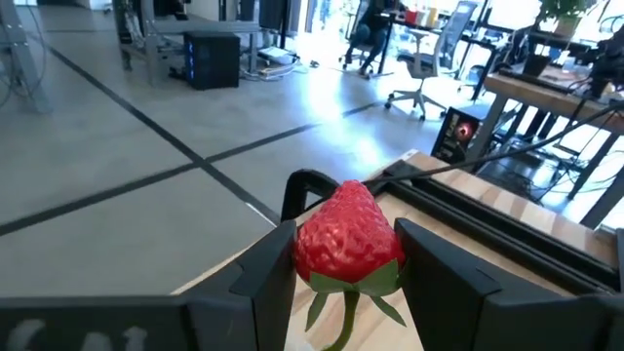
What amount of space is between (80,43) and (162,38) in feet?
4.32

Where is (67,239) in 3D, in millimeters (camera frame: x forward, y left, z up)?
(1341, 1061, -259)

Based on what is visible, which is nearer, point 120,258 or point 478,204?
point 478,204

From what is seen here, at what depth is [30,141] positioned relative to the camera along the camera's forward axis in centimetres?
194.0

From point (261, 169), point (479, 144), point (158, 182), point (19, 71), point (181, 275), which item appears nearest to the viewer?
point (181, 275)

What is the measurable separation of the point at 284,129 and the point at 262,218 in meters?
1.20

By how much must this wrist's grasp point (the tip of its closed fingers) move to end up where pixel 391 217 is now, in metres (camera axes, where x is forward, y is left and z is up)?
(0.335, -0.097, -0.036)

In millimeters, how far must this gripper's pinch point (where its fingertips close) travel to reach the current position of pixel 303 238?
24

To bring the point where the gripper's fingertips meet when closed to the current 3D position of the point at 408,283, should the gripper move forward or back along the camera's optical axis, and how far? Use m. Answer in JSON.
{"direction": "back", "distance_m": 0.018}

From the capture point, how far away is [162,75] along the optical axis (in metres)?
3.30

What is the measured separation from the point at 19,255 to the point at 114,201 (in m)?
0.43

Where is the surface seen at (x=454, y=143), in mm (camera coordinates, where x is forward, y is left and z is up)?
(2231, -990, 248)

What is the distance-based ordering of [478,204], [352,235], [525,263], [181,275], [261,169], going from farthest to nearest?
[261,169]
[181,275]
[478,204]
[525,263]
[352,235]

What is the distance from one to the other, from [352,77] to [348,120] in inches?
61.17

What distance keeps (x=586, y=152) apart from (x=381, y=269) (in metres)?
3.33

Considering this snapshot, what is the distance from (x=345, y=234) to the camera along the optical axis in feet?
0.28

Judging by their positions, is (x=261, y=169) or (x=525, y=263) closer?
(x=525, y=263)

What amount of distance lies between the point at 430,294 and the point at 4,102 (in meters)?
3.25

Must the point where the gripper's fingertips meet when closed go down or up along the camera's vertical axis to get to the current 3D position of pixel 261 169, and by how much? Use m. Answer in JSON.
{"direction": "up", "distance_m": 0.083}

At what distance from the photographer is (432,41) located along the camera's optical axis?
3.37 m

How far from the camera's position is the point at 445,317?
7.1 cm

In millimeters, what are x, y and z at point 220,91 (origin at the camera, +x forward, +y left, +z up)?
(3213, 960, 894)

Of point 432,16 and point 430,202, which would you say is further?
point 432,16

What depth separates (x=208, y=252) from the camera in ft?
4.57

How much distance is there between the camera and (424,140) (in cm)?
288.9

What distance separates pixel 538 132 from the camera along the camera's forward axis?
273.6 cm

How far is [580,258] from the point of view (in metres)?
0.40
